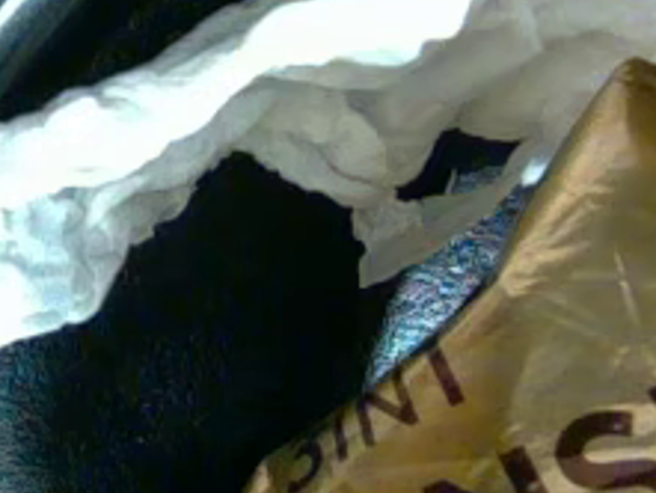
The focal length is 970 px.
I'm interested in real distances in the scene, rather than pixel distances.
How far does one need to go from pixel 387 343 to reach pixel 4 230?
0.050m

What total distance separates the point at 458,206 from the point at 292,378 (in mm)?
28

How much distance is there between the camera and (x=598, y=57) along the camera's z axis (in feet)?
0.286

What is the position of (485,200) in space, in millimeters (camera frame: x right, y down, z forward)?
(14, -4, 95)

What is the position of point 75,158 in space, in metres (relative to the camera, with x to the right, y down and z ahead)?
(-0.019, -0.007, 0.070)

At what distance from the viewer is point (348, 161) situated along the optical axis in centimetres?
9.0

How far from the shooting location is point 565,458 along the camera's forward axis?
0.209 ft

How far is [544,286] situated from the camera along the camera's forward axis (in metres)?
0.065

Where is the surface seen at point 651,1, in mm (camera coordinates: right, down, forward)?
(26, -20, 85)

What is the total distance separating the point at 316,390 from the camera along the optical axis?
11.1 cm

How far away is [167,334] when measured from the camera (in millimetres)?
103

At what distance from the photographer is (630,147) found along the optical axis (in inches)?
2.57

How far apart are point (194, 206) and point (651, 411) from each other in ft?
0.158

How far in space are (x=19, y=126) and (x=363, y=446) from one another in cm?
3.4

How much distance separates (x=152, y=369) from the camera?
0.104m

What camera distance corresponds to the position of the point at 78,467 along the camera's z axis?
0.105 m
